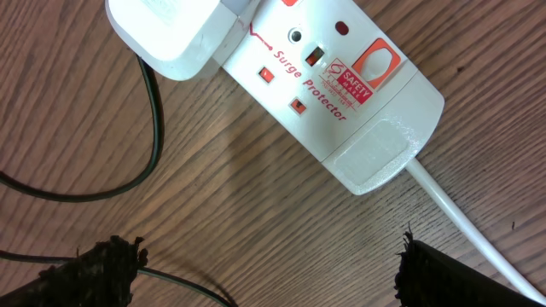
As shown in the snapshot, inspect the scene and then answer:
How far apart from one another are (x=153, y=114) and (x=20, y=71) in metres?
0.100

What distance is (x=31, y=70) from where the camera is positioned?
0.185 metres

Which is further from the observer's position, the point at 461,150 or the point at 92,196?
the point at 92,196

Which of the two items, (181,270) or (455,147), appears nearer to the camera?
(455,147)

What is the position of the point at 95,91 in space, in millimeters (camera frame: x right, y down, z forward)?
(-116, -40, 182)

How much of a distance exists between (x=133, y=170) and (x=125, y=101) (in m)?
0.049

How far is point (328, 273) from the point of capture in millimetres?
195

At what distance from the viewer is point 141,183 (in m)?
0.197

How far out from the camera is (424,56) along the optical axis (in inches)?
5.74

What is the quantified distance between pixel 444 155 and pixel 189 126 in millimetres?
155

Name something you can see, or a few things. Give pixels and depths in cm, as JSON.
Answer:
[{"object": "socket", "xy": [341, 86], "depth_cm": 13.2}, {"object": "white plug", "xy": [174, 35], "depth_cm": 10.5}]

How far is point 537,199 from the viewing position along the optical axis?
6.24 inches

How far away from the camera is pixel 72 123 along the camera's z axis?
0.192 metres

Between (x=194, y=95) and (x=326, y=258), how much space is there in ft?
0.460

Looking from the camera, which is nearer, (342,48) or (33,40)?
(342,48)

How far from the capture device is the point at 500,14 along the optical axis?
13.6 centimetres

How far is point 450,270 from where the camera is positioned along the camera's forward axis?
0.233 feet

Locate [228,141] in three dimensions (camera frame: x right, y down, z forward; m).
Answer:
(-0.027, -0.007, 0.178)
